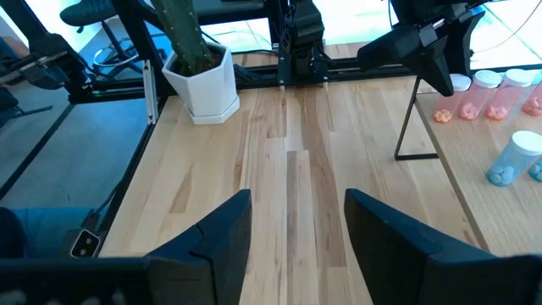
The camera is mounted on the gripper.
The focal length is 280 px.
Would the cap at (488, 80) be close enough for the gripper if its fingertips can move just 600 mm? Reply YES or NO. -> YES
Is the pink bottle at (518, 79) at a distance of more than 200 mm from the gripper's fingertips, in a straight line? Reply YES or NO. -> YES
